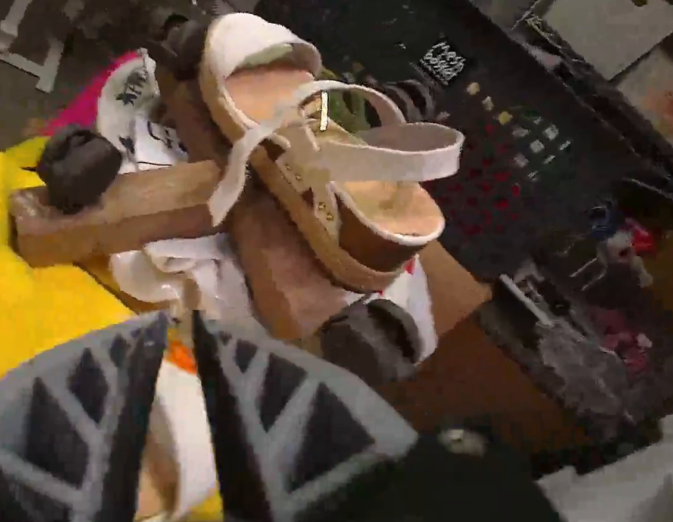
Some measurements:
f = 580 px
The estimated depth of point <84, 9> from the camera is 2.38 m.
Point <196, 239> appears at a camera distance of 0.40 m.
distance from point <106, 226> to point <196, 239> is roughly 0.07 m
